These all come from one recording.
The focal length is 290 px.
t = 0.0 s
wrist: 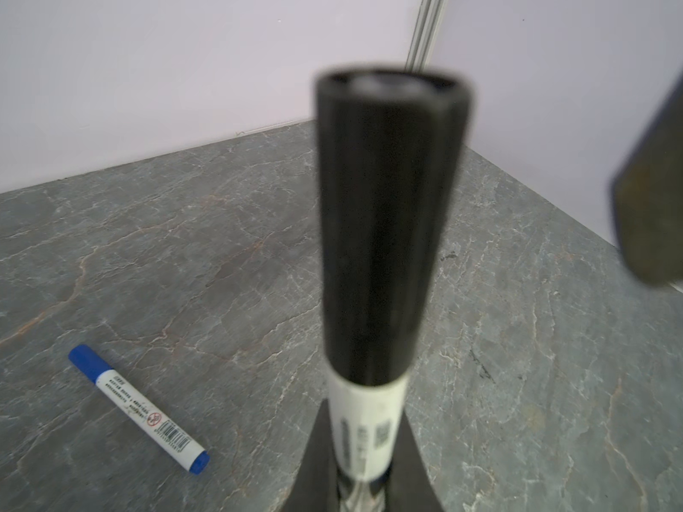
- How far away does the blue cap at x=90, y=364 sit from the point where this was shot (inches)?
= 9.2
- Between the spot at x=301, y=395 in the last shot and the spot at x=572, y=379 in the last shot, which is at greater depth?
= spot at x=572, y=379 in the last shot
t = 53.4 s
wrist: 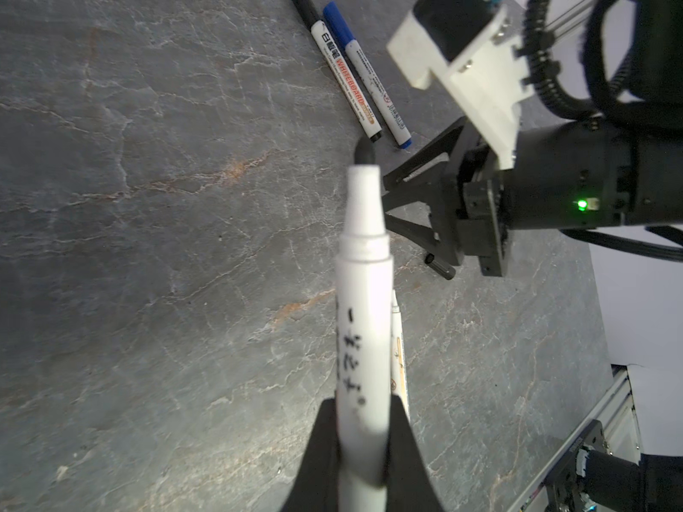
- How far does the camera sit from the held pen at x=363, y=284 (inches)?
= 2.5
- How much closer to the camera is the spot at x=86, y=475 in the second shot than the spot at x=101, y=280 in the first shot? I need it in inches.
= 5.6
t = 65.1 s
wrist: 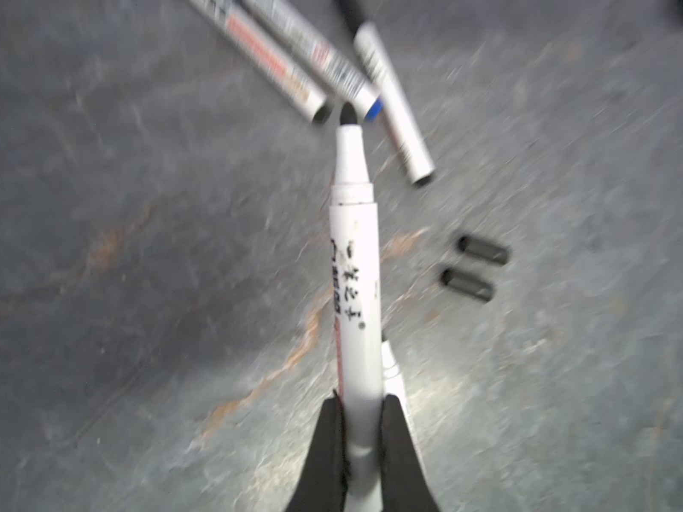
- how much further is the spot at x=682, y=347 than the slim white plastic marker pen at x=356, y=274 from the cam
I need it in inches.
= 6.7
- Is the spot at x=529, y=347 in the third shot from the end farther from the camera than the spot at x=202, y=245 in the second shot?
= yes
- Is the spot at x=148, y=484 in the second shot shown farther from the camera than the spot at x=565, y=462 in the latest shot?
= no
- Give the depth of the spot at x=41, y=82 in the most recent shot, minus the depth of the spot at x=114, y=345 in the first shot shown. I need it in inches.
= -4.1
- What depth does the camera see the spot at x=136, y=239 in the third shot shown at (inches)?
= 6.2
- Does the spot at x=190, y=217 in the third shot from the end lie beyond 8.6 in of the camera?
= yes
